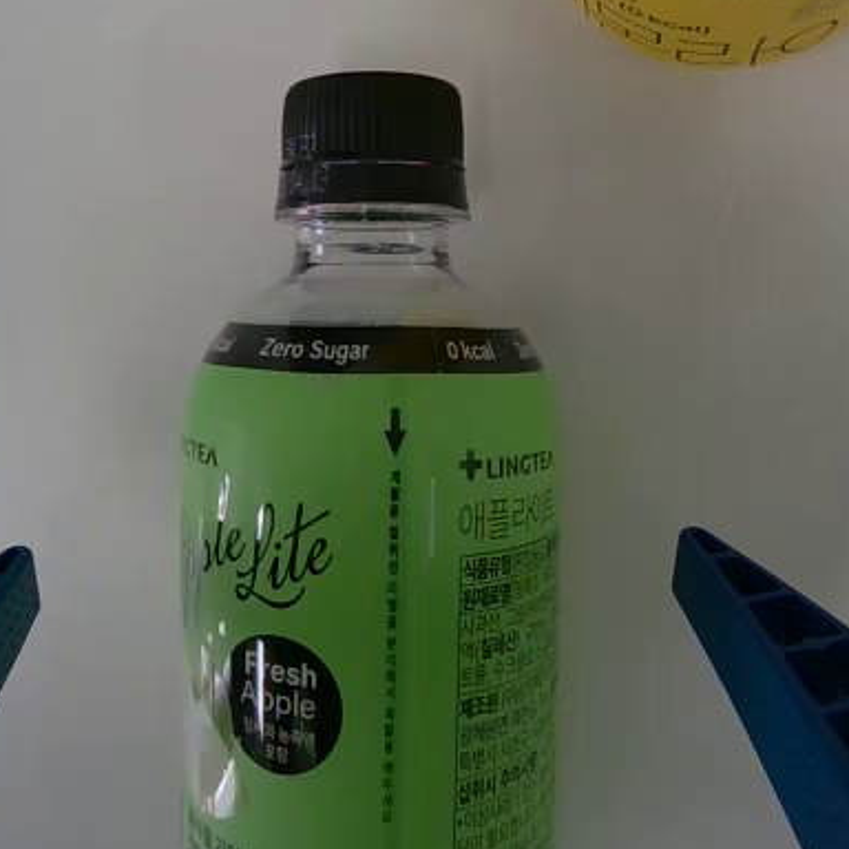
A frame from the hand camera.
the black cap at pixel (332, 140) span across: 0.021 m.
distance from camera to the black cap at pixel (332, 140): 0.134 m.
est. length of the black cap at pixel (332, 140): 0.029 m.
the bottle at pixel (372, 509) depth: 0.117 m.
